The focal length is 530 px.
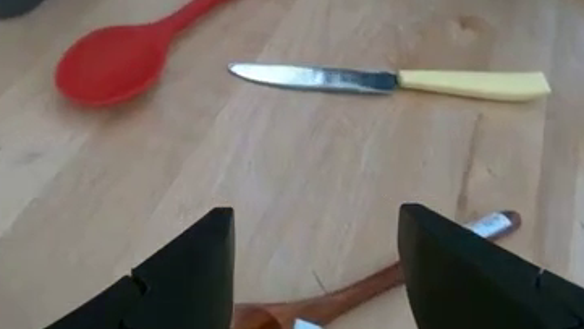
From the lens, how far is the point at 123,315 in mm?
63

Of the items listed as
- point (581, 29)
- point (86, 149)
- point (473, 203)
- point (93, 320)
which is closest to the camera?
point (93, 320)

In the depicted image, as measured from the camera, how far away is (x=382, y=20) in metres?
0.360

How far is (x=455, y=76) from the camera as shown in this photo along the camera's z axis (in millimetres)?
338

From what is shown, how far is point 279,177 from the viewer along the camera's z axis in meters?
0.267

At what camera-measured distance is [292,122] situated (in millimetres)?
288

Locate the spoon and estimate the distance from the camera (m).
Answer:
[300,324], 0.222 m

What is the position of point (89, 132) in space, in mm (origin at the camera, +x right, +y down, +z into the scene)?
(-98, -16, 247)

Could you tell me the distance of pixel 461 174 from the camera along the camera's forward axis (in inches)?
12.12

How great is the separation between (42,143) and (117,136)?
3.4 centimetres

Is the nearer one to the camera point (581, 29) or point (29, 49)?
point (29, 49)

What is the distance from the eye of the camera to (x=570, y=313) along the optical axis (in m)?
0.065

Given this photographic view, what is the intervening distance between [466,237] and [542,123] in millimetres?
300

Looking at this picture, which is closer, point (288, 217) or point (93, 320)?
point (93, 320)

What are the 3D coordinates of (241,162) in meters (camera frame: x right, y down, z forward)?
(-0.026, -0.001, 0.265)

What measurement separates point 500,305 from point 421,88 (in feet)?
0.901

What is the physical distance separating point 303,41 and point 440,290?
25.6 centimetres

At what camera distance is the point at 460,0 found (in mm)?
400
